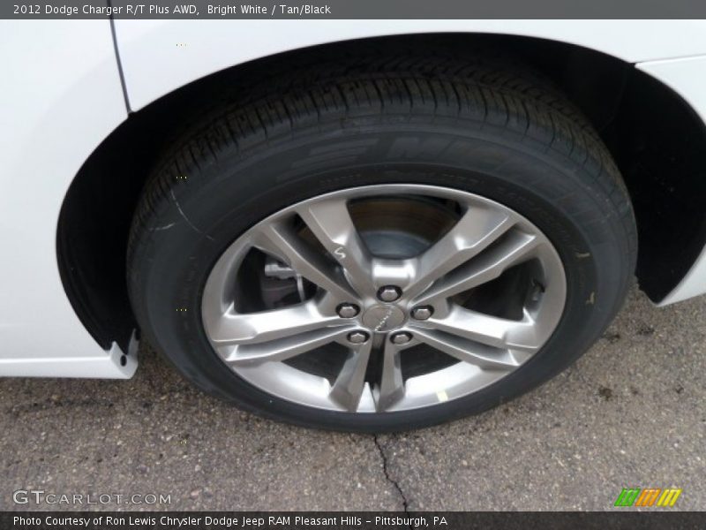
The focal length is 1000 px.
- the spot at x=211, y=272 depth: 1.4 meters
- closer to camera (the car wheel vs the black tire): the black tire
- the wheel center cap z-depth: 1.5 meters
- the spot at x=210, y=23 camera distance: 1.2 meters
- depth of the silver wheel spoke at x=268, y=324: 1.5 meters
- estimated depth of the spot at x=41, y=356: 1.5 meters
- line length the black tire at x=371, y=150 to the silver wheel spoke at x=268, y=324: 0.4 meters
